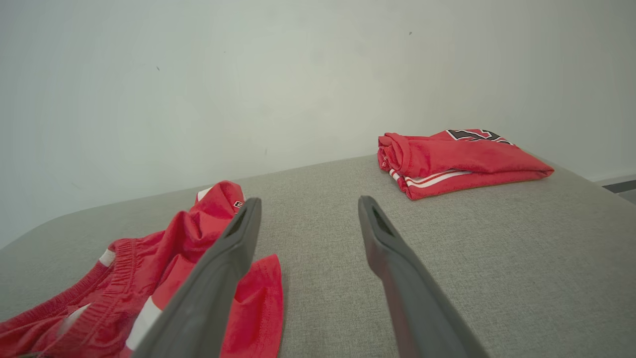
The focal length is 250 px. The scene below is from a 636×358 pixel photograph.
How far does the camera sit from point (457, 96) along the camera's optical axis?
1.924ft

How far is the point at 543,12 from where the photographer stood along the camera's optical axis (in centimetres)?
50.0

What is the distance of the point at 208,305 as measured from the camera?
63 mm

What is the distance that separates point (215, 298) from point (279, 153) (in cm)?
60.7

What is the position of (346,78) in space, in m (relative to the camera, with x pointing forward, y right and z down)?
(0.569, 0.066, -0.279)

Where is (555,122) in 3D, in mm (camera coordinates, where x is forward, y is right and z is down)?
(612, 622, -197)

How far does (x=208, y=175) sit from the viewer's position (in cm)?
67.9

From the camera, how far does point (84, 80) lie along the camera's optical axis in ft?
1.85

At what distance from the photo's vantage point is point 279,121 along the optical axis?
613 millimetres

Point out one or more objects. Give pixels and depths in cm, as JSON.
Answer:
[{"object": "garment", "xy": [174, 269], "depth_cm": 21.5}, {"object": "jersey", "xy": [457, 161], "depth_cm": 32.7}]

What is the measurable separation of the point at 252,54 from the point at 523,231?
588 mm

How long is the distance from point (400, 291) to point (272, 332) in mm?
162

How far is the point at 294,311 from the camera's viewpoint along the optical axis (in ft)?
0.70

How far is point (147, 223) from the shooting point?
38.3 cm

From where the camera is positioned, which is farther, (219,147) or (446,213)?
(219,147)

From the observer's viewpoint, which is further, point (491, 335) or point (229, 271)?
point (491, 335)

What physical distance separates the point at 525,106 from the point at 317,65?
52.9cm

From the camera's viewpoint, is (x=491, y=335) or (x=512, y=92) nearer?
(x=491, y=335)
